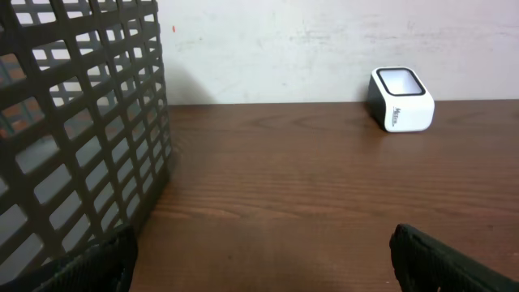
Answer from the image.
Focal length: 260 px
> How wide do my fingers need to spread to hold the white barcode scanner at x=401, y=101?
11.7 centimeters
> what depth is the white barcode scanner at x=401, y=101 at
45.6 centimeters
